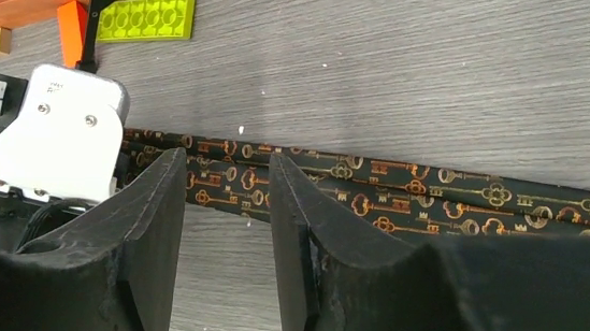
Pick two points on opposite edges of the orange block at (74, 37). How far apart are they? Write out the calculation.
Physical size ≈ 5.1 cm
Edge pixels: (70, 2), (78, 61)
Size in pixels = √((78 − 70)² + (61 − 2)²) = 60 px
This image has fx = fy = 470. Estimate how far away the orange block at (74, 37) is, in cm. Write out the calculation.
Depth = focal length × physical size / size in pixels = 470 × 5.1 / 60 = 40.0 cm
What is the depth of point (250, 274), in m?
0.30
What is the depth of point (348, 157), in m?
0.27
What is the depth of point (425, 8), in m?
0.26
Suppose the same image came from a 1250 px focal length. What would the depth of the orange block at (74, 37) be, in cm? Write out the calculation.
Depth = focal length × physical size / size in pixels = 1250 × 5.1 / 60 = 106.2 cm
